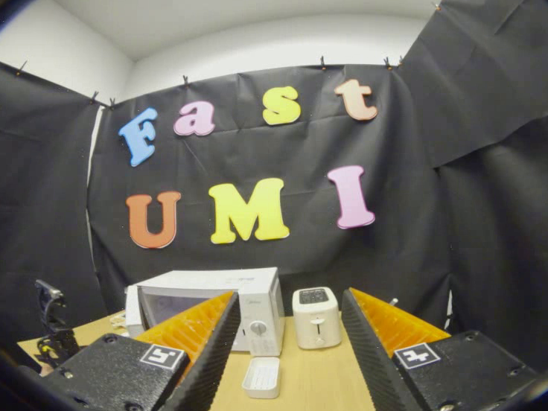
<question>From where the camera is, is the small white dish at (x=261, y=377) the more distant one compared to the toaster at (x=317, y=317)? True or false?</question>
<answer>False</answer>
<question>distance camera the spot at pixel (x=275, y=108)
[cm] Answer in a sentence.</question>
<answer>It's roughly 113.4 centimetres from the lens.</answer>
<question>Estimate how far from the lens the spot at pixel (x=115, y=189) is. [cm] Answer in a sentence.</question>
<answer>The camera is 104.9 centimetres from the spot at pixel (x=115, y=189).</answer>
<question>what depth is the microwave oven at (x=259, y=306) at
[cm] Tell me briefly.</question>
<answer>53.1 centimetres.</answer>
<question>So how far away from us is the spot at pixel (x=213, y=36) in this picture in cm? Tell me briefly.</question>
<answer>Maybe 149.5 centimetres.</answer>
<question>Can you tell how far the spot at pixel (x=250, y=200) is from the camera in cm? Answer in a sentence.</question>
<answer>The spot at pixel (x=250, y=200) sits about 106.6 centimetres away.</answer>
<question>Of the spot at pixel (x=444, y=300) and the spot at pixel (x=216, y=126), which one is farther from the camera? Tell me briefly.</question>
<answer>the spot at pixel (x=216, y=126)</answer>
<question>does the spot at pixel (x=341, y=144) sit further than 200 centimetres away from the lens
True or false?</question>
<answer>False</answer>
